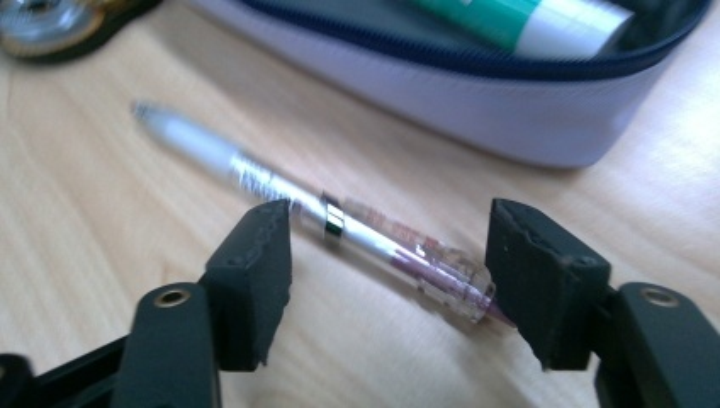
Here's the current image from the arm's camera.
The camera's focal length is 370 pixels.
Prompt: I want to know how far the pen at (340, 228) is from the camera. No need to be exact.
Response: The camera is 11 cm from the pen at (340, 228).

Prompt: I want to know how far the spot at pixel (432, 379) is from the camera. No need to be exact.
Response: The camera is 9 cm from the spot at pixel (432, 379).

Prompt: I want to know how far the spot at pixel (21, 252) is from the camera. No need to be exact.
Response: The camera is 11 cm from the spot at pixel (21, 252).

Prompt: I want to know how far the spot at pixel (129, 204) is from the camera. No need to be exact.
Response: The camera is 12 cm from the spot at pixel (129, 204).

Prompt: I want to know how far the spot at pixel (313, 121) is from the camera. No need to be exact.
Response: The camera is 14 cm from the spot at pixel (313, 121).

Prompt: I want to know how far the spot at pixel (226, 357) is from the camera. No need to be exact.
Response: The camera is 7 cm from the spot at pixel (226, 357).

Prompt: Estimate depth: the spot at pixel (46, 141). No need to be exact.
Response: Looks like 14 cm.

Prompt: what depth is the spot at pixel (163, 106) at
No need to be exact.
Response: Around 14 cm.

